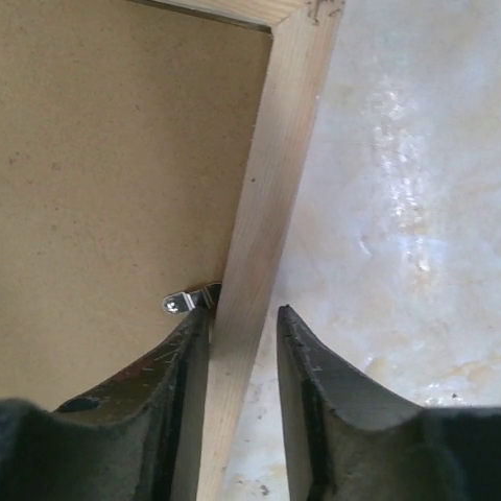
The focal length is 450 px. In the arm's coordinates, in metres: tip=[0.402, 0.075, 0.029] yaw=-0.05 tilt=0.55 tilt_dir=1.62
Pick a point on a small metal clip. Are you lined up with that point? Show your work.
Small metal clip: at (180, 302)
Going straight down, the gripper lands at: (245, 307)
Gap right in the picture: about -0.023 m
Gap up in the picture: about 0.001 m
Picture right, in the arm's axes = (cos(yaw), sin(yaw)) = (cos(-0.05), sin(-0.05)) = (0.999, -0.050)
Picture up, in the arm's axes = (-sin(yaw), cos(yaw)) = (0.050, 0.999)
Move = gap right * picture right + gap up * picture up = -0.023 * (0.999, -0.050) + 0.001 * (0.050, 0.999) = (-0.023, 0.002) m
Goal = tip + move = (0.402, 0.075) + (-0.023, 0.002) = (0.379, 0.077) m
Distance to move = sqrt((-0.023)^2 + 0.002^2) = 0.023 m
Lined up (within 0.02 m)? 0.023 >= 0.02, so no
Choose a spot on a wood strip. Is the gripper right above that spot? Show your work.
Wood strip: at (306, 31)
Going straight down, the gripper lands at: (245, 307)
Gap right in the picture: about 0.017 m
Gap up in the picture: about 0.086 m
Picture right, in the arm's axes = (cos(yaw), sin(yaw)) = (cos(-0.05), sin(-0.05)) = (0.999, -0.050)
Picture up, in the arm's axes = (-sin(yaw), cos(yaw)) = (0.050, 0.999)
Move = gap right * picture right + gap up * picture up = 0.017 * (0.999, -0.050) + 0.086 * (0.050, 0.999) = (0.021, 0.085) m
Goal = tip + move = (0.402, 0.075) + (0.021, 0.085) = (0.423, 0.160) m
Distance to move = sqrt(0.021^2 + 0.085^2) = 0.088 m
Lined up (within 0.02 m)? 0.088 >= 0.02, so no
